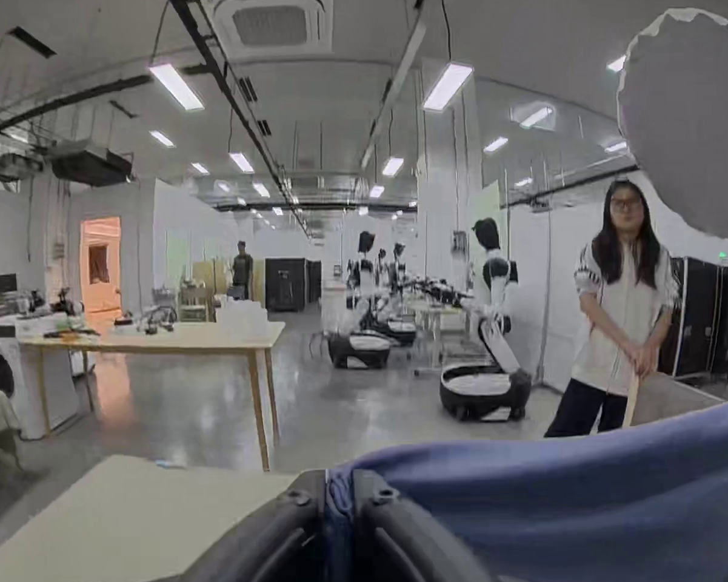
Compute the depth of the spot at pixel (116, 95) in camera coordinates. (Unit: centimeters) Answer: Close to 491.2 cm.
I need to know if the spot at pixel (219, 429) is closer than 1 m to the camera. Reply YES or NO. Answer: NO
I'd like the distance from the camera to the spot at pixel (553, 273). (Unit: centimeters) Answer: Its depth is about 320.6 cm.
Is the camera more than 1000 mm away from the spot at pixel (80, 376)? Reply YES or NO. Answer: YES
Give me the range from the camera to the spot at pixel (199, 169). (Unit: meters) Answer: 7.287 m, roughly.
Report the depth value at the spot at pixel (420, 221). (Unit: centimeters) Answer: 610.0 cm or so.
